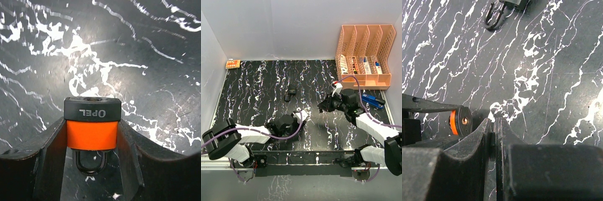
**Question:** Which one is farther, camera-wise: the orange padlock at <91, 135> or point <179, 57>?
A) the orange padlock at <91, 135>
B) point <179, 57>
**Answer:** B

**Question:** What's the distance to point <2, 47> from the camera position?
A) 96 millimetres
B) 205 millimetres
**Answer:** B

**Question:** Of point <36, 185> and point <117, 176>, which has the smaller depth?
A) point <117, 176>
B) point <36, 185>
**Answer:** B

**Question:** What's the camera's distance to point <75, 98>?
A) 251 millimetres
B) 142 millimetres
**Answer:** B

**Question:** The orange padlock at <91, 135> from point <167, 66>, distance?
A) 69 millimetres
B) 40 millimetres
C) 118 millimetres
D) 203 millimetres
**Answer:** C

**Question:** Is point <65, 92> more than 100 millimetres from where the picture was taken?
A) Yes
B) No
**Answer:** A

**Question:** Camera distance of point <167, 66>?
A) 686 millimetres
B) 356 millimetres
C) 185 millimetres
**Answer:** C

